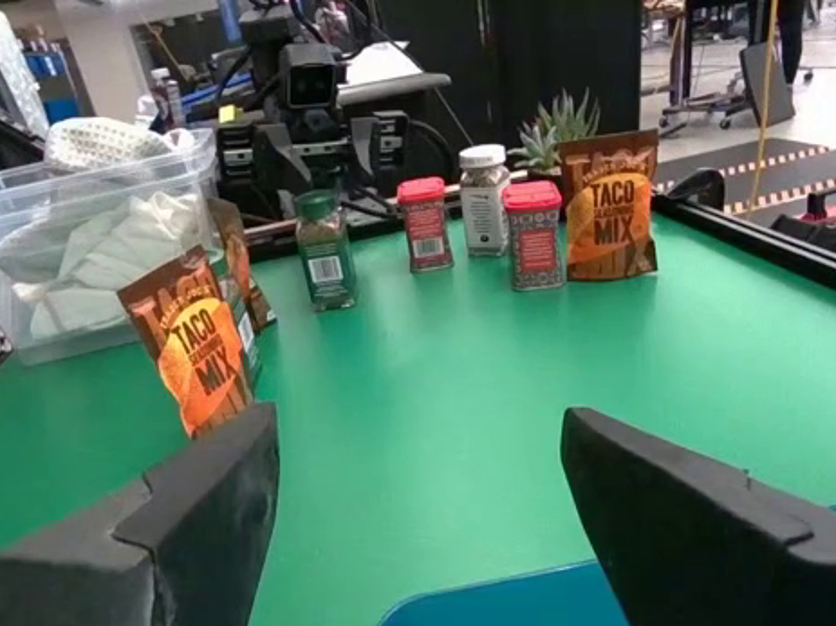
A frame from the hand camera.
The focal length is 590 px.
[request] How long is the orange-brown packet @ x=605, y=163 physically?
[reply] 4.8 in
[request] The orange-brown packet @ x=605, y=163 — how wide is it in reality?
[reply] 2.6 in
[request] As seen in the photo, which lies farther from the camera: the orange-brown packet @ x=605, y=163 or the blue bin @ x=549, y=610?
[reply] The orange-brown packet
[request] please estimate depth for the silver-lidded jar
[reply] 23.1 in
